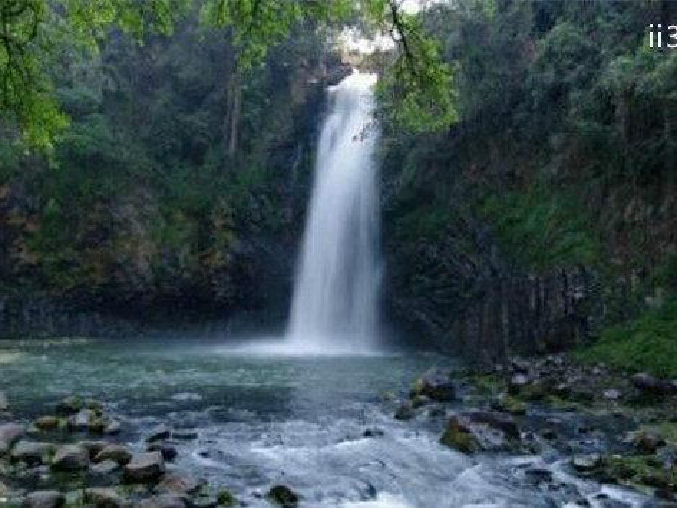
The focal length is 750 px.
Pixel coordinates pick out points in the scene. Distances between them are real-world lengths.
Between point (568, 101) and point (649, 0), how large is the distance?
11.9ft

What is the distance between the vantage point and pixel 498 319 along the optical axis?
22.7 metres

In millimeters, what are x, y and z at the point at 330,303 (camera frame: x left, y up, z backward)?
(315, -1999, -30308)

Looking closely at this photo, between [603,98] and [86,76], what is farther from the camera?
[86,76]

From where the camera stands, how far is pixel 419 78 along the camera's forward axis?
6574mm

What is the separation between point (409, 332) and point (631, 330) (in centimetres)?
1025

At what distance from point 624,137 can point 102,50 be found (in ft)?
81.7

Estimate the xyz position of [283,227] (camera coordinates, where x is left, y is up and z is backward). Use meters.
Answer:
(2.38, 1.15, -32.47)

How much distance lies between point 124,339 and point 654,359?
2035 cm

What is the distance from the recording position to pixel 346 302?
1183 inches

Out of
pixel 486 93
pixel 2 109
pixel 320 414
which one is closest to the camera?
pixel 2 109

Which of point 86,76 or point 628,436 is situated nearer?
point 628,436

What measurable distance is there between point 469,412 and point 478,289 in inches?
460

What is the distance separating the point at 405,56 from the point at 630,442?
7914 millimetres

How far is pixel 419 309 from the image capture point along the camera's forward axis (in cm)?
2715

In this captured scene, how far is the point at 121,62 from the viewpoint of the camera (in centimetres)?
3579

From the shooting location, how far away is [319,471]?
34.6ft

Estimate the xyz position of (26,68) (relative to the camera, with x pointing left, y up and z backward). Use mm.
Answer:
(2694, 1605, -6568)

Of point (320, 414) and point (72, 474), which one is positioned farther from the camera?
point (320, 414)

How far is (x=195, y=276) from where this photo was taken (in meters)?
31.5

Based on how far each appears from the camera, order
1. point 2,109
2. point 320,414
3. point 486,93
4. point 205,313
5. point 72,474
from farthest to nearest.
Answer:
1. point 205,313
2. point 486,93
3. point 320,414
4. point 72,474
5. point 2,109

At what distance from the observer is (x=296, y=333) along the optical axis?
101 feet

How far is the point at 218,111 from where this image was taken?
3574 cm
